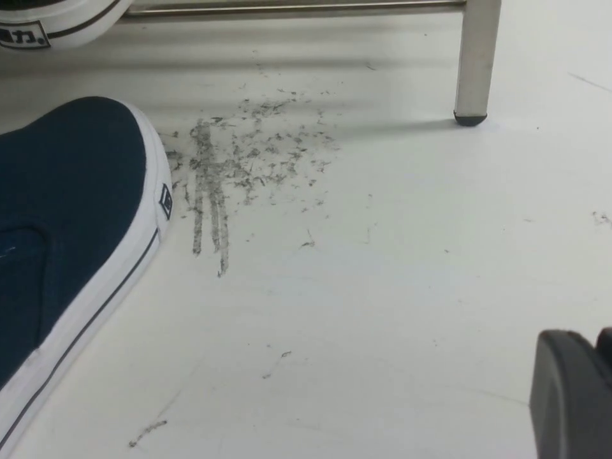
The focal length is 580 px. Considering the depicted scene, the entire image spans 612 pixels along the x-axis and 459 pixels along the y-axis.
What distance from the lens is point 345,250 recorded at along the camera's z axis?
1.009 ft

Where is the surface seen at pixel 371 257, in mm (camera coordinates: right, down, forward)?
(35, 15, 302)

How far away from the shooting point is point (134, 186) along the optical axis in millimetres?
295

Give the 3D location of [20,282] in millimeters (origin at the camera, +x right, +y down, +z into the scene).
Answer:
(-111, 21, 234)

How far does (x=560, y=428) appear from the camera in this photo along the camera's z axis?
98mm

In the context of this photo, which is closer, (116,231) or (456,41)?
(116,231)

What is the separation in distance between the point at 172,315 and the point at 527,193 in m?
0.21

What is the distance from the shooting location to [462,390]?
0.794 feet

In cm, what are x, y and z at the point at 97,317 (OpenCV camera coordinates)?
(-9.5, 4.0, 27.1)

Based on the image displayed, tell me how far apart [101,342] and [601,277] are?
244 mm

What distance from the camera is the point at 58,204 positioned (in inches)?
10.34

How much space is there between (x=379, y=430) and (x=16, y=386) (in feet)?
0.46

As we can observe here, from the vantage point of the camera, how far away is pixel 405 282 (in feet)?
0.95

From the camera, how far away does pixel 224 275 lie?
0.983 feet

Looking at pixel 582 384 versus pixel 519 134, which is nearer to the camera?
pixel 582 384

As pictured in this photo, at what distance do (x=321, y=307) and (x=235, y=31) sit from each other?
12.35 inches

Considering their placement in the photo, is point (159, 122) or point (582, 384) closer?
point (582, 384)

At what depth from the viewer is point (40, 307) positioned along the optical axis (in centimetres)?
23.6

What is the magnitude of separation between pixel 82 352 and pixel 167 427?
0.06 m

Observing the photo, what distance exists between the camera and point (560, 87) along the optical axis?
1.364ft

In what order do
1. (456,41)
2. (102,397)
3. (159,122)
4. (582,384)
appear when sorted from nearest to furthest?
(582,384)
(102,397)
(159,122)
(456,41)

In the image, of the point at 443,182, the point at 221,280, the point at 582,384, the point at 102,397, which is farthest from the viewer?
the point at 443,182

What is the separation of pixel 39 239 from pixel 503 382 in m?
0.20
